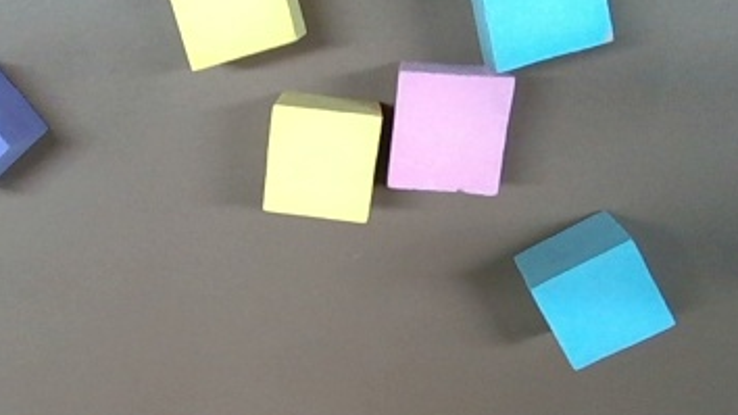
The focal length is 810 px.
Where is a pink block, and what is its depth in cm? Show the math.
Position in the image: (453, 111)
Opposite edges: (445, 191), (457, 67)
Size in the image = sqrt((457 - 445)^2 + (191 - 67)^2) = 125 px
True size: about 6.6 cm
Distance = focal length * true size / size in the image = 810 * 6.6 / 125 = 42.8 cm
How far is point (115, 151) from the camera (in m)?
0.520
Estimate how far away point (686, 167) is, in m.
0.479
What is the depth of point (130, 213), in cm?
53.4
